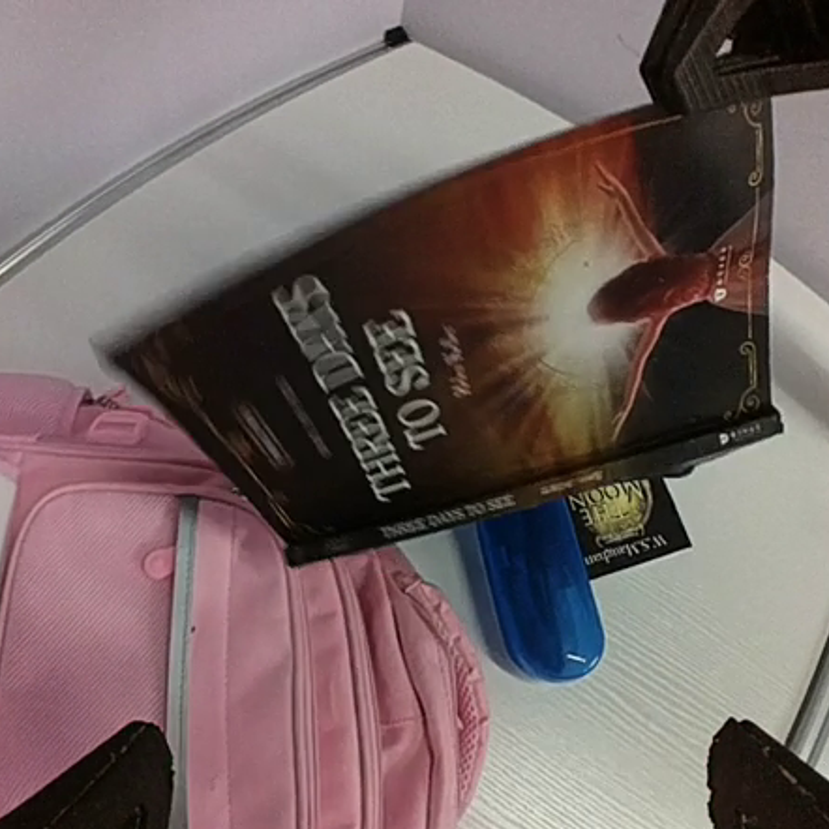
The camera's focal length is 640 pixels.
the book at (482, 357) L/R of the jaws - Right.
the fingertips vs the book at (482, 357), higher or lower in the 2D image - Lower.
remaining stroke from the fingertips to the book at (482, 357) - 13.5 cm.
